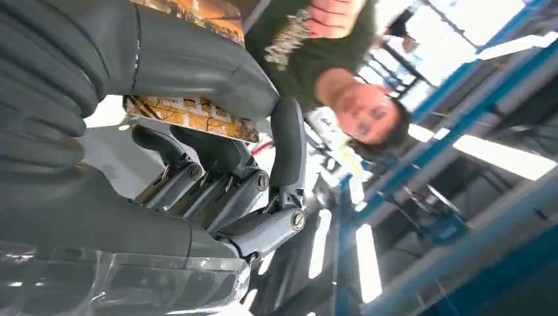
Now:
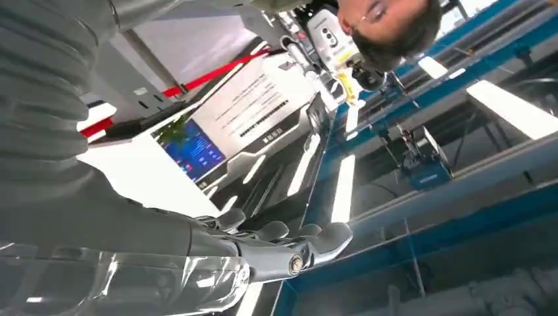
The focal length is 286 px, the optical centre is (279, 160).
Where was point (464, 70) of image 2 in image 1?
[447, 130]
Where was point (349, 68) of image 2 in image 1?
[351, 147]
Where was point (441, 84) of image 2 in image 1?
[431, 145]
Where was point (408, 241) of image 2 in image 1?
[447, 301]
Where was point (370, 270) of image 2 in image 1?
out of view
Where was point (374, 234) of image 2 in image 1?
[411, 302]
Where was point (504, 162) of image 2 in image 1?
[512, 204]
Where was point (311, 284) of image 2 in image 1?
out of view
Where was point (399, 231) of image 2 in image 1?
[433, 291]
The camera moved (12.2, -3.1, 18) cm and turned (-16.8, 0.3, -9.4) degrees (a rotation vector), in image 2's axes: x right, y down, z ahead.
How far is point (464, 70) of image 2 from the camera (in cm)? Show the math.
In image 1: (447, 130)
Lens distortion: small
With the camera's turn undone = (447, 130) rotated by (16.8, -0.3, 9.4) degrees = (465, 71)
Shift in x = 465 - 464 = 1 px, too small to triangulate
Estimated depth ≈ 335.1 cm
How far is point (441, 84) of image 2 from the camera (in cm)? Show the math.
In image 1: (431, 145)
Lens distortion: small
With the camera's turn undone = (431, 145) rotated by (16.8, -0.3, 9.4) degrees = (444, 85)
Shift in x = 444 - 441 = 3 px, too small to triangulate
Estimated depth ≈ 343.9 cm
